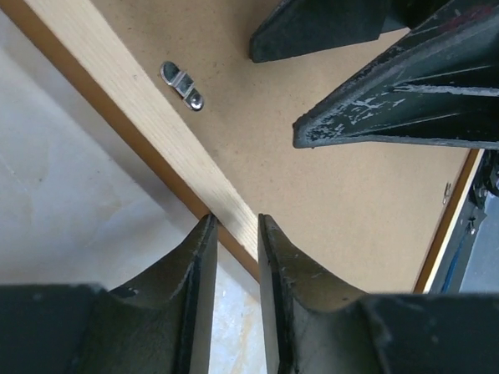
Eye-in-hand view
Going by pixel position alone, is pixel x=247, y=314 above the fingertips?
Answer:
No.
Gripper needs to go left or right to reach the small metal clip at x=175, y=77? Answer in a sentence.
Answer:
The side of the gripper that the small metal clip at x=175, y=77 is on is the left.
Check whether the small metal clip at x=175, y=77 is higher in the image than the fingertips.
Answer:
Yes.
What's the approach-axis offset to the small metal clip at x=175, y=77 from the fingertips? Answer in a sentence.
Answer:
Depth-wise, along the approach, the small metal clip at x=175, y=77 lies in front of the fingers by 3.8 cm.
